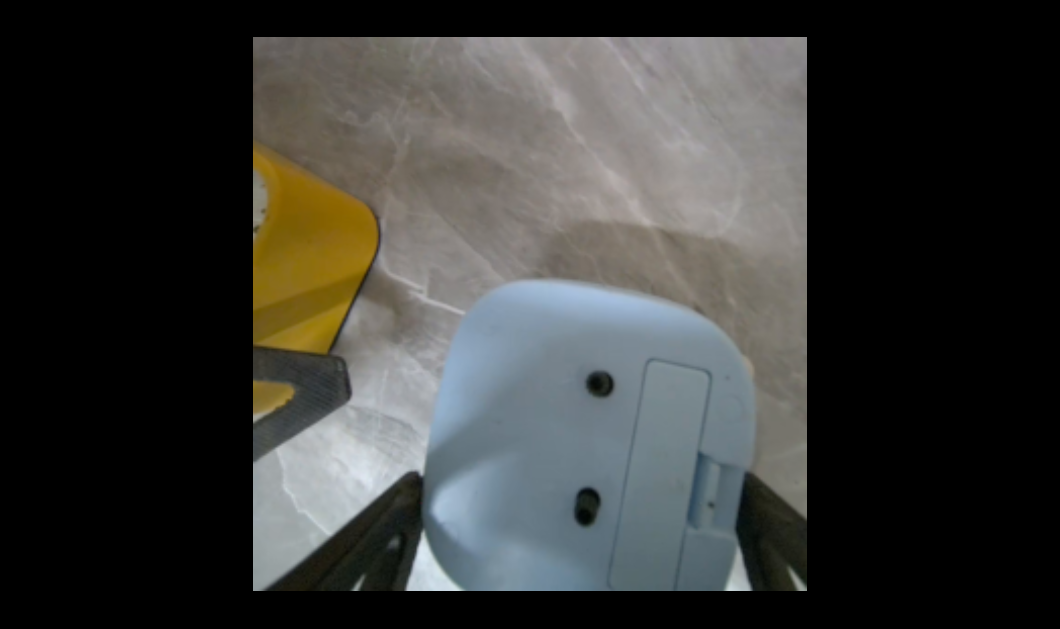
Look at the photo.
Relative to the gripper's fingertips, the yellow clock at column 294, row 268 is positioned 4.1 inches to the left, 2.0 inches up and 1.8 inches forward.
